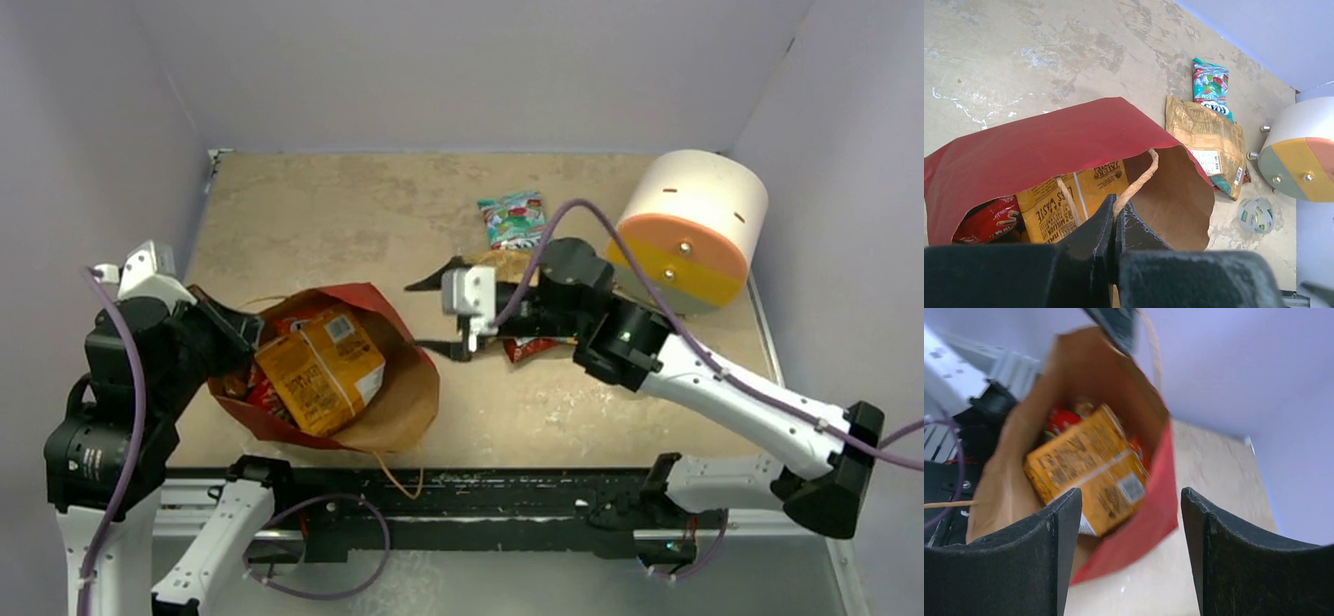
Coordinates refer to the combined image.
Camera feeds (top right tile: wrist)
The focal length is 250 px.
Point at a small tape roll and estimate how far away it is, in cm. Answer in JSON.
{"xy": [1256, 214], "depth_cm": 65.3}
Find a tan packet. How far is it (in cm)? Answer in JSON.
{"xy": [1209, 135], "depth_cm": 59.1}
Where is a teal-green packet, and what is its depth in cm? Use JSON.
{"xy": [1223, 185], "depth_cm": 58.3}
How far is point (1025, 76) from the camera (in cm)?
44.8
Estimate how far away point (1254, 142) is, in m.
0.758
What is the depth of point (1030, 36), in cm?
46.4
